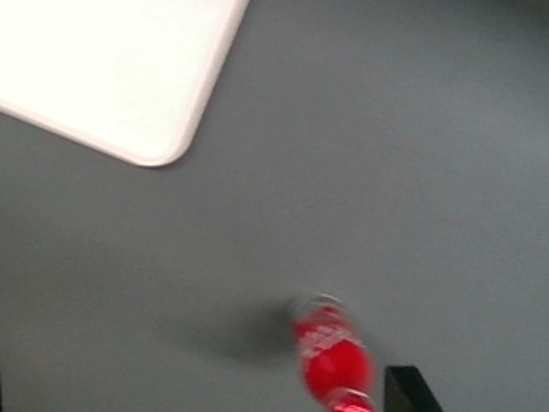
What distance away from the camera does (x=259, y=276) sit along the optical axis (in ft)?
1.999

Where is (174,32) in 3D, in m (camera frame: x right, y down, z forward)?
(-0.088, -0.154, 0.563)

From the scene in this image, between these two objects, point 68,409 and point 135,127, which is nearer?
point 135,127

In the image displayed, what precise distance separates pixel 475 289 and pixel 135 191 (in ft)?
1.071

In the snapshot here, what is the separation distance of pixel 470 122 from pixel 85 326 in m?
0.400

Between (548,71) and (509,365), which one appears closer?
(548,71)

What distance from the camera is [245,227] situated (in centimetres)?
60.0

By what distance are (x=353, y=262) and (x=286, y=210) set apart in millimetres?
80

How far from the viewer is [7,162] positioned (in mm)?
574

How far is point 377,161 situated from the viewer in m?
0.597

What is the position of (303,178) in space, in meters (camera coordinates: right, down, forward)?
(0.025, -0.026, 0.595)

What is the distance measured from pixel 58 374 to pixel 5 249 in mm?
129

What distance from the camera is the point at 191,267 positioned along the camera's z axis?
0.604 m

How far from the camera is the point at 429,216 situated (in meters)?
0.609

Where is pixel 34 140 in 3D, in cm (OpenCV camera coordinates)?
(-21.7, -5.9, 57.2)

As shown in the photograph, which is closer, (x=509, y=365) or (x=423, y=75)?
(x=423, y=75)

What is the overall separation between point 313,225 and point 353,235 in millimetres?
38

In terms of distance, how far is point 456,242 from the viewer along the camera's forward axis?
615mm

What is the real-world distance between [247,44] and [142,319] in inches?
10.69

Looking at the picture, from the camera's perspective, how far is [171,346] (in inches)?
24.26

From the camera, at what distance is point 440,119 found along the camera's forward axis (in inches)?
23.36
